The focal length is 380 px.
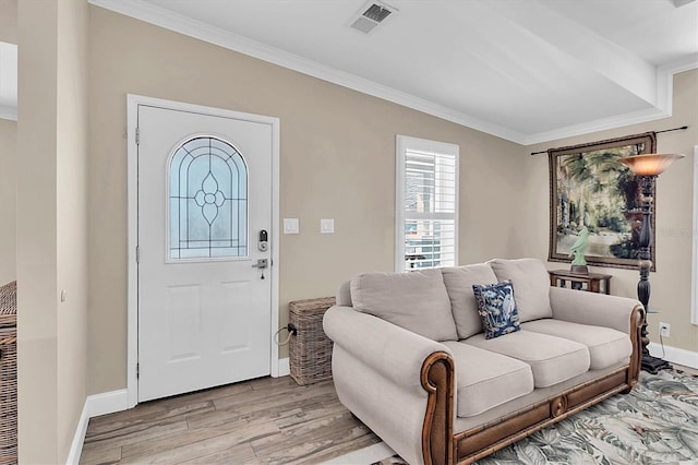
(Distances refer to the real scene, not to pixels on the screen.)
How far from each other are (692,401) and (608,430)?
3.05 feet

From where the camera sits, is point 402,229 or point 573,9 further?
point 402,229

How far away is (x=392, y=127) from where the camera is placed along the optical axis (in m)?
3.81

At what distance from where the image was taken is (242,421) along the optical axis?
246 centimetres

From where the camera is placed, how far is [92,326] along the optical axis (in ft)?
8.29

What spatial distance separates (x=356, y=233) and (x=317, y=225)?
1.37ft

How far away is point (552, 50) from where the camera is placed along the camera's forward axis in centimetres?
283

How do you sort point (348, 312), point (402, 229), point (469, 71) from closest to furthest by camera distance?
point (348, 312), point (469, 71), point (402, 229)

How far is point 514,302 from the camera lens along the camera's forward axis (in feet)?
9.18

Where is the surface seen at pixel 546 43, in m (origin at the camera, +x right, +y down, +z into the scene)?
(1.41, -1.35, 2.71)

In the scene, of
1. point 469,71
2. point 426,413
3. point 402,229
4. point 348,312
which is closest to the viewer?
point 426,413

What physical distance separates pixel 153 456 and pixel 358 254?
7.15ft

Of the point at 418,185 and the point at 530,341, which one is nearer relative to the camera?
the point at 530,341

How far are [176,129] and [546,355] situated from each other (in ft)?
9.48

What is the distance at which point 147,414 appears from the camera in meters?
2.56

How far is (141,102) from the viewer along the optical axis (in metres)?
2.66

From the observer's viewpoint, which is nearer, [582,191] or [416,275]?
[416,275]

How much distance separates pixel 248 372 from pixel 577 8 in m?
3.57

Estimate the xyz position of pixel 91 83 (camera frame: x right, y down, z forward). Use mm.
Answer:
(-1696, -979, 2510)

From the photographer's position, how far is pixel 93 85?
252cm

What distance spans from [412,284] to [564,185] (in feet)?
9.31

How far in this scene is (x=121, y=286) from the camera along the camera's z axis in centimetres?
263

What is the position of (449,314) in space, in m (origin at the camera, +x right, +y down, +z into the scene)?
(0.70, 0.57, 2.64)
